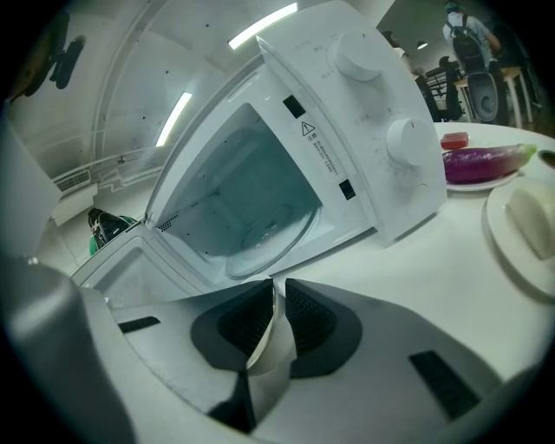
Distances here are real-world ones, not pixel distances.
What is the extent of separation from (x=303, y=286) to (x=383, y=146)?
0.128m

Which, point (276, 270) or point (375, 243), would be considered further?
point (276, 270)

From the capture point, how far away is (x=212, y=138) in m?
0.127

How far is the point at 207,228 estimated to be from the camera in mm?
345

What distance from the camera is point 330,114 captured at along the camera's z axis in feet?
0.263

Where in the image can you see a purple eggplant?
[481,164]

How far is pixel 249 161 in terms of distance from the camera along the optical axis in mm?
371

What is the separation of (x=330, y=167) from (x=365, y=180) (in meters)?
0.039

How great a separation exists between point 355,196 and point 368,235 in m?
0.070

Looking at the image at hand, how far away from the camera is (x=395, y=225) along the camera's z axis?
0.360 ft

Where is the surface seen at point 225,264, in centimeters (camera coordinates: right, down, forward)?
(-13.4, 11.6, 30.2)

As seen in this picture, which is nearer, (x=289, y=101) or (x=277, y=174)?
(x=289, y=101)

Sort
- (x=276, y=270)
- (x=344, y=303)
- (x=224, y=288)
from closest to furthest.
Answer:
(x=344, y=303) → (x=276, y=270) → (x=224, y=288)

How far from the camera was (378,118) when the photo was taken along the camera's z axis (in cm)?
7.1

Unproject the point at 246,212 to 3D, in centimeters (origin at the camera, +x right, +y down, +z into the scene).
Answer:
(-11.7, -2.0, 45.3)

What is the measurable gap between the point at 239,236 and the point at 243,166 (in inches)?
8.69

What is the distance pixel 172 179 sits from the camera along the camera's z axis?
5.99 inches

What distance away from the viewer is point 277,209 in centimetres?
38.3
